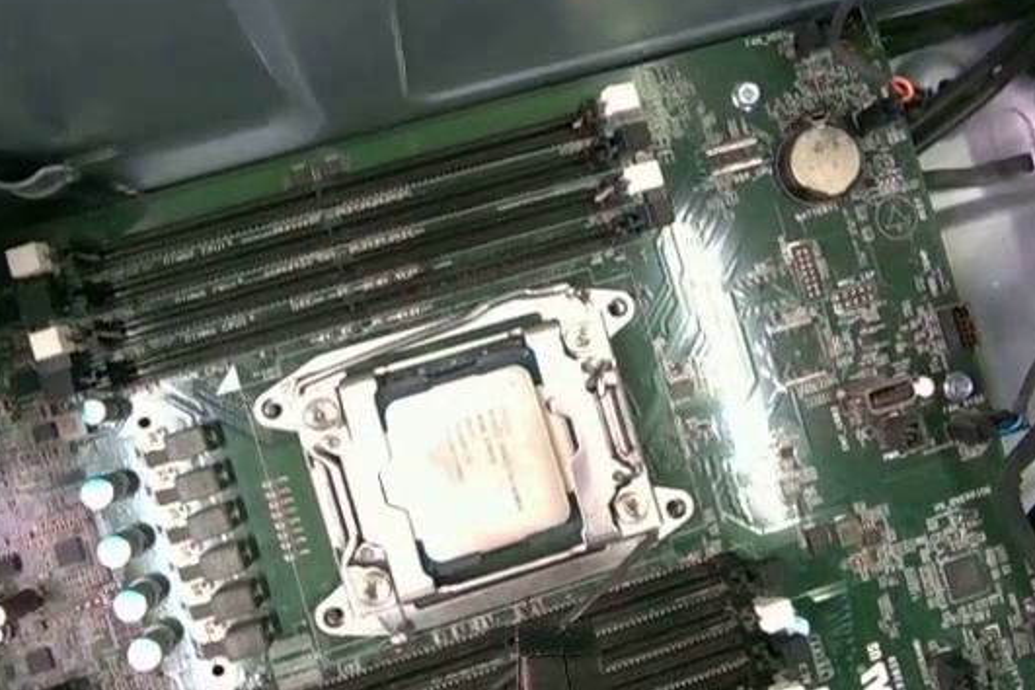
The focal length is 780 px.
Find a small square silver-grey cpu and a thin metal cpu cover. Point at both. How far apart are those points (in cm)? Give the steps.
Small square silver-grey cpu: at (478, 455), depth ≈ 19.6 cm
Thin metal cpu cover: at (353, 507), depth ≈ 19.7 cm
Difference across the image ≈ 3.5 cm
Depth difference = 19.7 - 19.6 = 0.1 cm
Total distance = sqrt(difference across the image^2 + depth difference^2) = sqrt(3.5^2 + 0.1^2) = 3.5 cm
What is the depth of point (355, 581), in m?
0.195
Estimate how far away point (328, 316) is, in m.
0.199
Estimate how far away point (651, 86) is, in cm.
21.2
